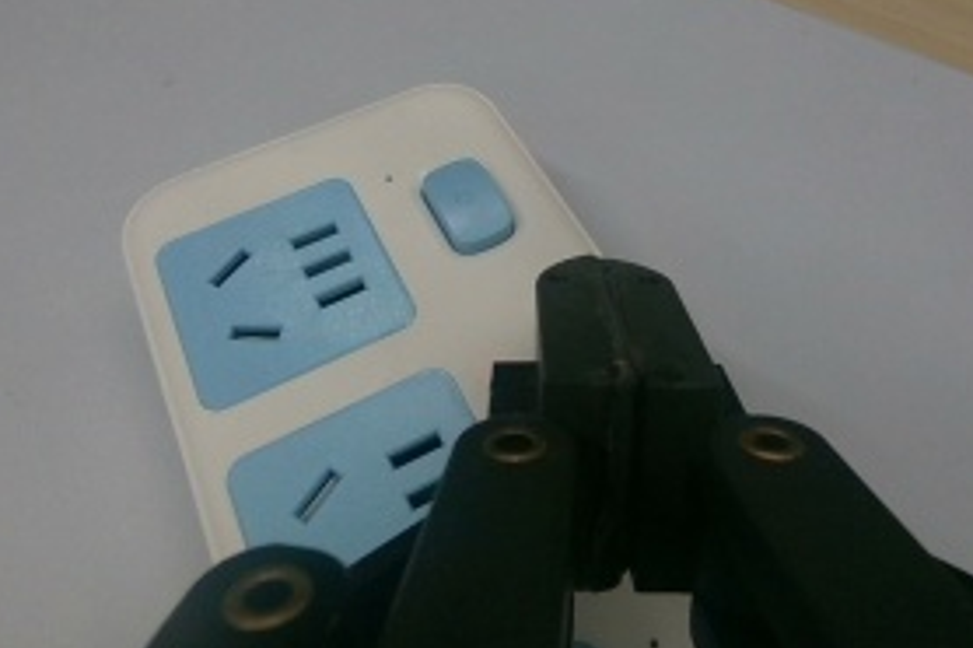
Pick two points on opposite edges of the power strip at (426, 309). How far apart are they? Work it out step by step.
True size ≈ 6.8 cm
Edge pixels: (169, 404), (589, 250)
Size in pixels = √((589 - 169)² + (404 - 250)²) = 447 px
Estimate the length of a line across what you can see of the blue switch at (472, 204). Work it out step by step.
True size ≈ 1.2 cm
Edge pixels: (439, 221), (501, 190)
Size in pixels = √((501 - 439)² + (221 - 190)²) = 69 px
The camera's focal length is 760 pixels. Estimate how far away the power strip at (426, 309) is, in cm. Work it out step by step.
Depth = focal length · true size / size in pixels = 760 · 6.8 / 447 = 11.6 cm
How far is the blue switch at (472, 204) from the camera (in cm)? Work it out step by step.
Depth = focal length · true size / size in pixels = 760 · 1.2 / 69 = 13.2 cm
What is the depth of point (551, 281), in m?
0.104
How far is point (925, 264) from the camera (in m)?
0.157
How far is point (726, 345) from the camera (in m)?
0.147
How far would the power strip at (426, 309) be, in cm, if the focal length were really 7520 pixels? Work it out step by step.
Depth = focal length · true size / size in pixels = 7520 · 6.8 / 447 = 114.4 cm
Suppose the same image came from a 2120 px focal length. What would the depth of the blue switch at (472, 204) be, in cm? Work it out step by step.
Depth = focal length · true size / size in pixels = 2120 · 1.2 / 69 = 36.9 cm
